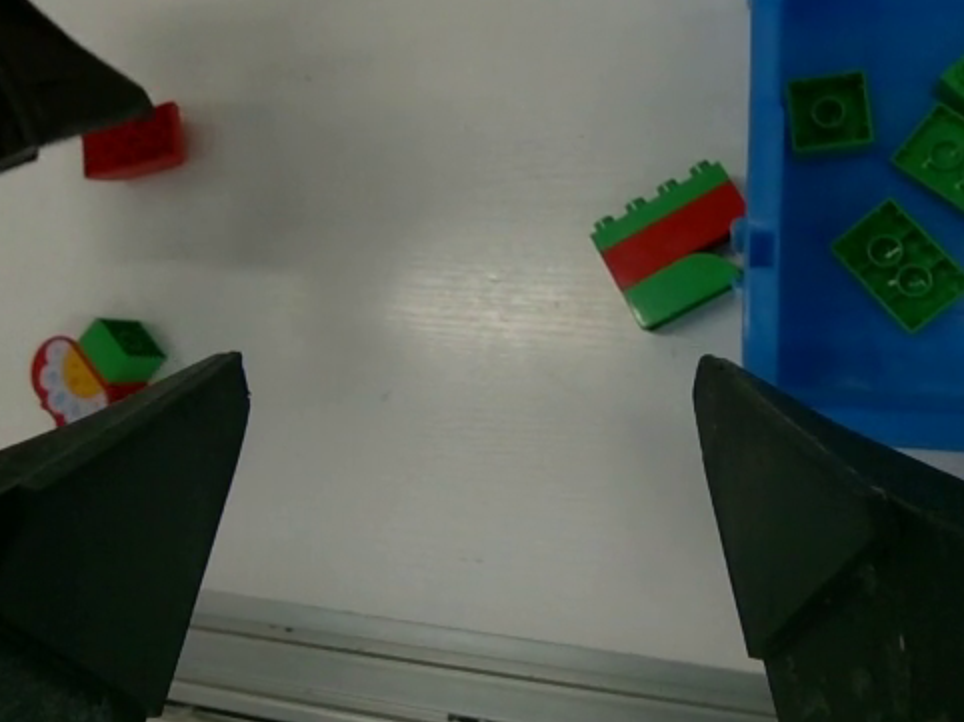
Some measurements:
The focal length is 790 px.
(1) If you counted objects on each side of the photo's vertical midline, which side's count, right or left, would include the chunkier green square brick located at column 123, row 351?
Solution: left
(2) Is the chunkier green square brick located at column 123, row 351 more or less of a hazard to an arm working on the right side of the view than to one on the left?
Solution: less
